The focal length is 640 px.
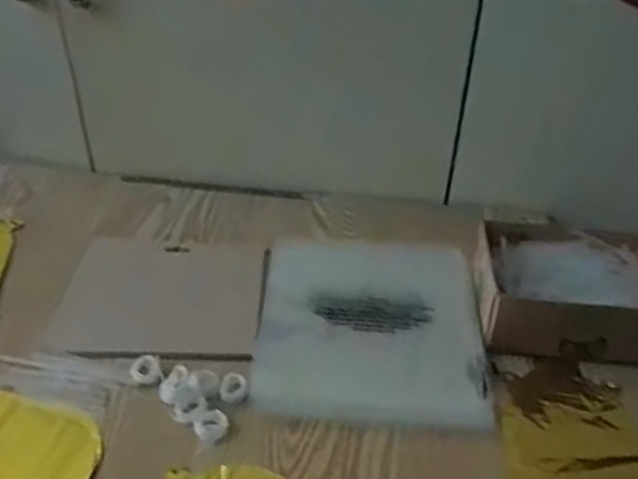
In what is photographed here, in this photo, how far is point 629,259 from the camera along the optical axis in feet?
2.180

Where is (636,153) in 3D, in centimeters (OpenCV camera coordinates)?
(39.3, -10.6, 79.4)

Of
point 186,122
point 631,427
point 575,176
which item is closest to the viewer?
point 631,427

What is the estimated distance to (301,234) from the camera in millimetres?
746

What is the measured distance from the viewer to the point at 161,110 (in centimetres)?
96.2

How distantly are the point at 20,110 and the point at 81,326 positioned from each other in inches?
31.16

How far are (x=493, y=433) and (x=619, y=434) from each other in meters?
0.110

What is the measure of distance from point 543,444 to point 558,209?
0.391 m

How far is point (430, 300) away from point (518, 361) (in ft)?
0.336

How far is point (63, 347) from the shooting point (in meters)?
0.598

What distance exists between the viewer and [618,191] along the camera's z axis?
32.11 inches

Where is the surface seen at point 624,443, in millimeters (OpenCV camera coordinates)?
(255, 171, 538)

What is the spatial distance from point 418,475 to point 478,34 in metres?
0.472

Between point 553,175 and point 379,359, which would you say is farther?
point 553,175

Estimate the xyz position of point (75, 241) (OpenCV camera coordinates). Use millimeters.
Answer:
(-278, 2, 735)

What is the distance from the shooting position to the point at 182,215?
785 millimetres

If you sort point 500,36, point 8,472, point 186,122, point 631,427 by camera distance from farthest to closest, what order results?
point 186,122 → point 500,36 → point 631,427 → point 8,472

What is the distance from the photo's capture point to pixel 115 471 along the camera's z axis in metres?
0.503

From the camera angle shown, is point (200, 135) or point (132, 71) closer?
point (132, 71)

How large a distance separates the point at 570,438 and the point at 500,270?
176mm

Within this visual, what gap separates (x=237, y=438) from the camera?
0.529 m

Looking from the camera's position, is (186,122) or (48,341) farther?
(186,122)

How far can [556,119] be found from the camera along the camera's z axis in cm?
77.9
